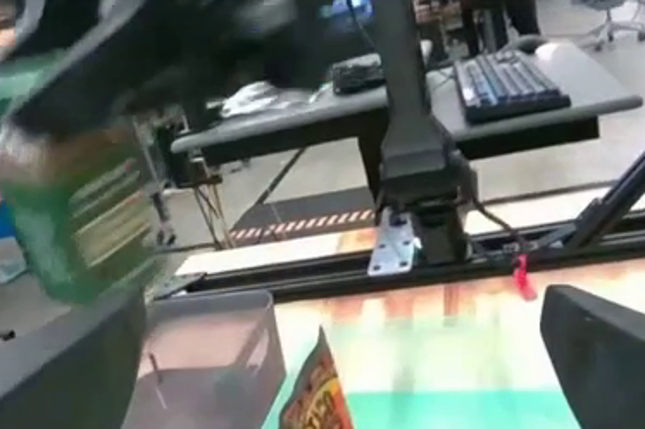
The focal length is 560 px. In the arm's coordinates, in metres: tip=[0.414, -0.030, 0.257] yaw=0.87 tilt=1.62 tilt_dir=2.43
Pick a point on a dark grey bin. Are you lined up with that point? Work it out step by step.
Dark grey bin: pixel (181, 421)
Spot straight below the gripper: below the image
Offset right in the image ≈ -0.160 m
Offset up in the image ≈ 0.283 m
Image right, in the arm's axes = (cos(yaw), sin(yaw)) = (cos(0.87), sin(0.87)) = (0.645, 0.764)
Image up, in the arm's axes = (-sin(yaw), cos(yaw)) = (-0.764, 0.645)
Move = offset right × image right + offset up × image up = -0.160 × (0.645, 0.764) + 0.283 × (-0.764, 0.645) = (-0.319, 0.060) m
Goal = tip + move = (0.414, -0.030) + (-0.319, 0.060) = (0.095, 0.030) m
Length of the move = √((-0.319)² + 0.060²) = 0.325 m
Lined up (within 0.02 m)? 0.325 ≥ 0.02, so no
